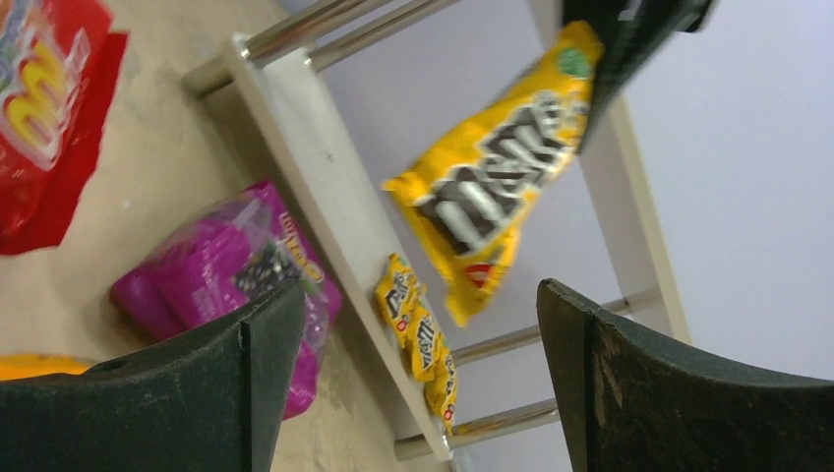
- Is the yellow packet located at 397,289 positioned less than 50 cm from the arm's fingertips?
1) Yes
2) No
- 1
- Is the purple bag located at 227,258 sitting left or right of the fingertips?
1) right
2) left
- 2
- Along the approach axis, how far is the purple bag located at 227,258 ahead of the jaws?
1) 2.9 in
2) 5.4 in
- 1
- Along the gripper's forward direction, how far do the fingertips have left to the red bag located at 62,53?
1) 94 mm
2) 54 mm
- 1
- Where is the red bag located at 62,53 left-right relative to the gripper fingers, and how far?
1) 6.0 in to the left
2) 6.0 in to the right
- 1
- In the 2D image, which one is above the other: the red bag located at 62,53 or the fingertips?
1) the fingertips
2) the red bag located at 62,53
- 2
